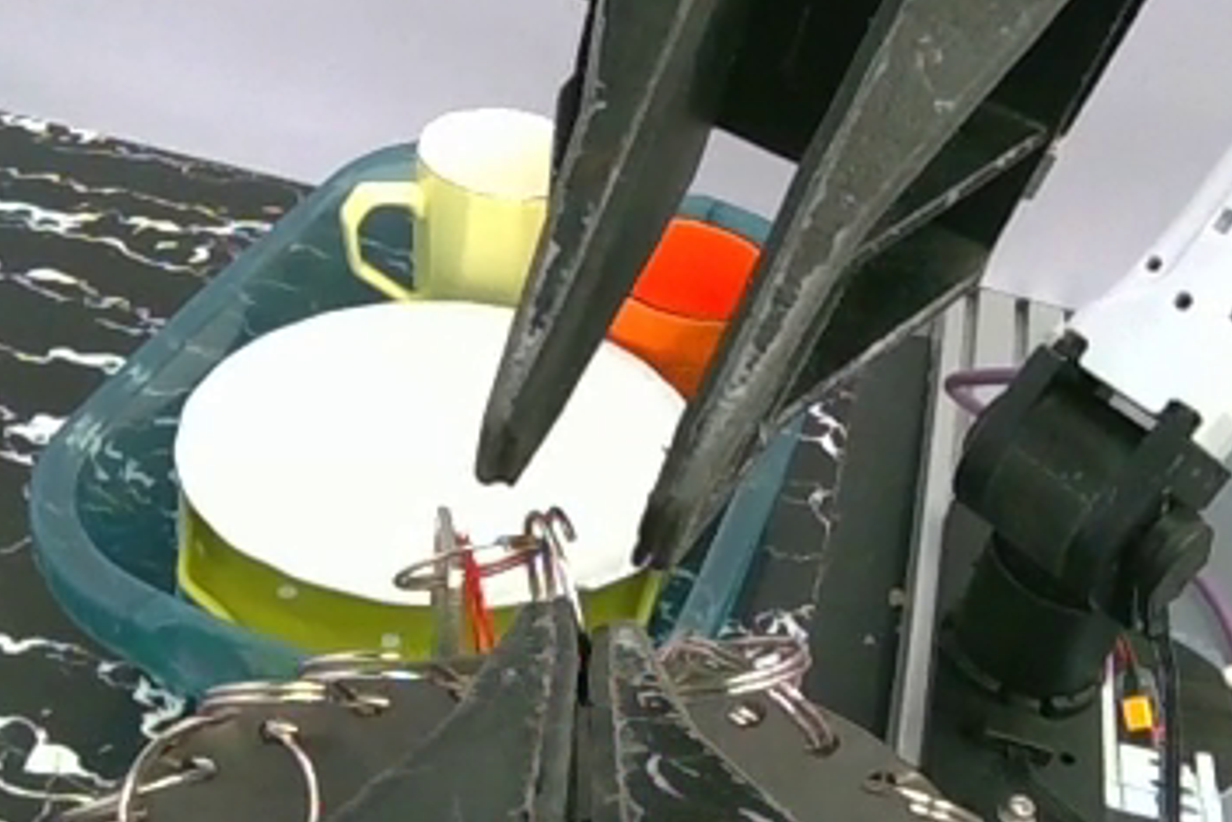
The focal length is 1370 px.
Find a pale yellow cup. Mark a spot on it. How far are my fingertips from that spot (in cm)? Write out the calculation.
Where the fingertips would meet: at (592, 654), depth ≈ 14.9 cm
Pale yellow cup: at (477, 194), depth ≈ 60.5 cm
Ahead = object depth - fingertip depth = 60.5 - 14.9 = 45.6 cm
Right of the fingertips ≈ -5.7 cm
Down from the fingertips ≈ -14.5 cm
Total distance = √(ahead² + right² + down²) = √(45.6² + (-5.7)² + (-14.5)²) = 48.2 cm
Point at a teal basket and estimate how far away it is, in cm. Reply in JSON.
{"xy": [103, 491], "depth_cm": 49.2}
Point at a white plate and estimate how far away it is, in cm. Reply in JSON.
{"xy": [330, 438], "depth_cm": 53.6}
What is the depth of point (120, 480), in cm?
50.6
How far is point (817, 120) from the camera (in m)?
0.195
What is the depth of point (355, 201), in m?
0.618
